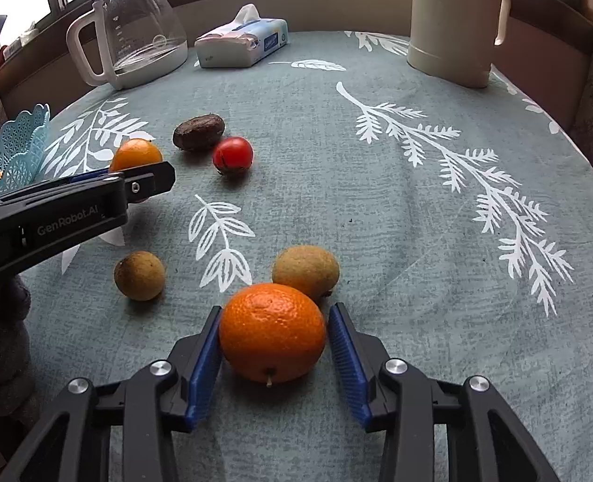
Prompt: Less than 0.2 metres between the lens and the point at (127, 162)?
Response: yes

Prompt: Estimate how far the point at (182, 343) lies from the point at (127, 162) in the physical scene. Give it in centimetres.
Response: approximately 11.5 centimetres

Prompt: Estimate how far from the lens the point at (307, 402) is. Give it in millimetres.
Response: approximately 101 millimetres

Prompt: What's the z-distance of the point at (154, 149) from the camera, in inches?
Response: approximately 6.2 inches

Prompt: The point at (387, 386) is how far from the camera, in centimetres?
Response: approximately 7.1 centimetres

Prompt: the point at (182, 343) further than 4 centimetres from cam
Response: yes

